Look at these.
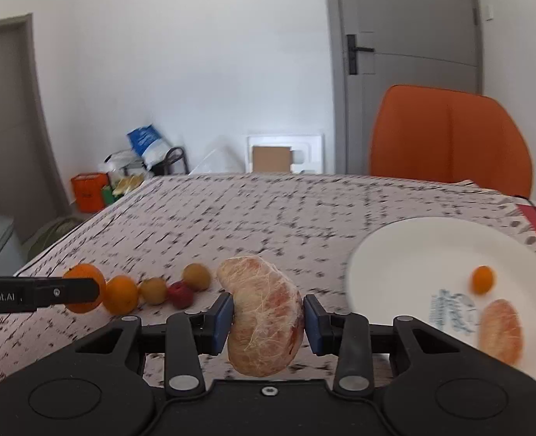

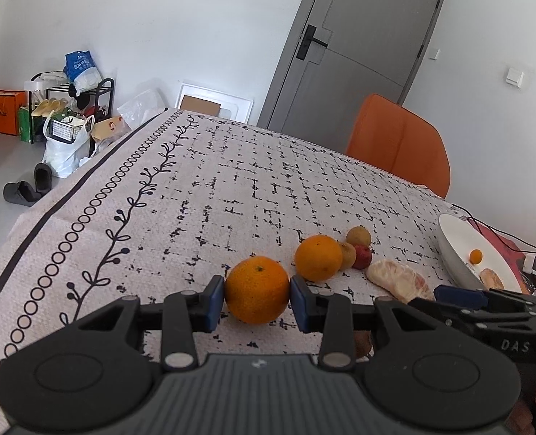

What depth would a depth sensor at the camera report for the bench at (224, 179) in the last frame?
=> The distance from the camera to the bench at (224, 179) in the last frame is 29.7 centimetres.
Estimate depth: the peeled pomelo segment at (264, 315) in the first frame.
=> Looking through the camera, the peeled pomelo segment at (264, 315) in the first frame is about 12.0 centimetres away.
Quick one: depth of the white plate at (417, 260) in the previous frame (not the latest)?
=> The picture puts the white plate at (417, 260) in the previous frame (not the latest) at a depth of 24.7 centimetres.
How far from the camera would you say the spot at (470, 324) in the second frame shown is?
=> In camera coordinates, the spot at (470, 324) in the second frame shown has a depth of 12.6 centimetres.
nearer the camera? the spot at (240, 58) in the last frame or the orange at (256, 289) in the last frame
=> Weighing the spot at (240, 58) in the last frame against the orange at (256, 289) in the last frame for camera distance, the nearer is the orange at (256, 289) in the last frame.
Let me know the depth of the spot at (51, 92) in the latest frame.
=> Seen from the camera, the spot at (51, 92) in the latest frame lies at a depth of 125.3 centimetres.
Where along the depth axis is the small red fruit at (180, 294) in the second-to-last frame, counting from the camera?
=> The camera sees the small red fruit at (180, 294) in the second-to-last frame at a depth of 24.0 centimetres.
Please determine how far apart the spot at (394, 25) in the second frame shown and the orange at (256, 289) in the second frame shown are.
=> The actual distance between the spot at (394, 25) in the second frame shown and the orange at (256, 289) in the second frame shown is close to 190.5 centimetres.
